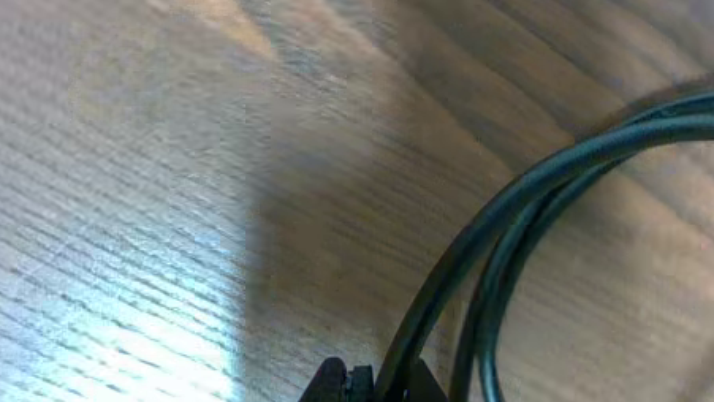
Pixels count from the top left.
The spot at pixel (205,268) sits 12.6 centimetres from the camera.
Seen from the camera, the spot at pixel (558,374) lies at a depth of 13.4 centimetres.
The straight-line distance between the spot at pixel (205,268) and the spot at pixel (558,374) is 9.6 centimetres.
